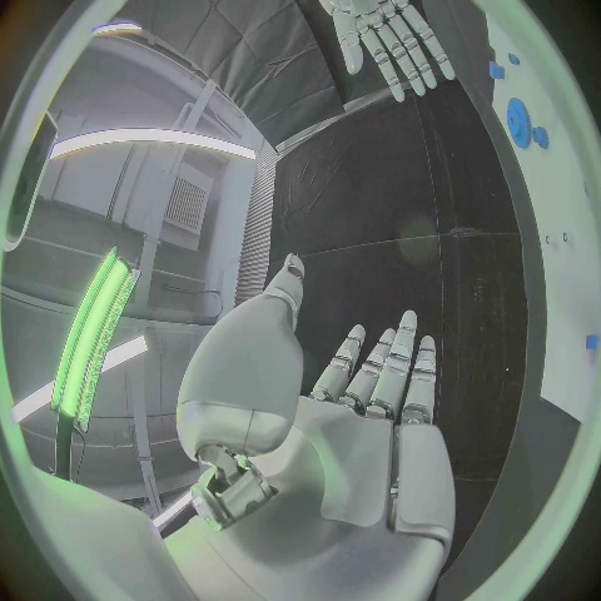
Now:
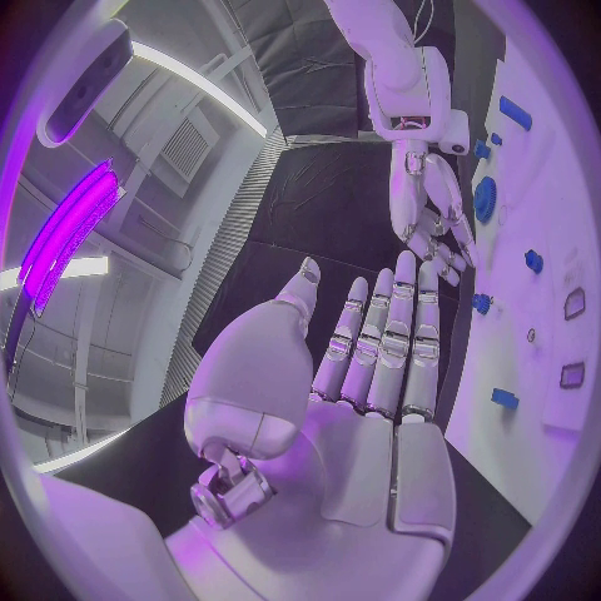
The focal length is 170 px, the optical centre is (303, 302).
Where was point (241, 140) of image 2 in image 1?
[233, 172]
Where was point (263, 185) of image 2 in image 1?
[269, 204]
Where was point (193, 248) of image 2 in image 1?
[221, 292]
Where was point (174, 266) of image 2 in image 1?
[208, 315]
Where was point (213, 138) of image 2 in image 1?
[207, 183]
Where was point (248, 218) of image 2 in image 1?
[264, 241]
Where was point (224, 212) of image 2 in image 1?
[240, 245]
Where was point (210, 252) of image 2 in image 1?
[238, 289]
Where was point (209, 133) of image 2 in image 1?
[202, 180]
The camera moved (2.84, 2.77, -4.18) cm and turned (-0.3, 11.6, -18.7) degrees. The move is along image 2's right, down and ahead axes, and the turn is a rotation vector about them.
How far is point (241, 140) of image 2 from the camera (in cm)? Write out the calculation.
Match in image 1: (233, 172)
Lens distortion: too large to triangulate
Depth by eye ≈ 175.6 cm
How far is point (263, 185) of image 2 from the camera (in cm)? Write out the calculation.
Match in image 1: (269, 204)
Lens distortion: too large to triangulate
Depth by eye ≈ 131.4 cm
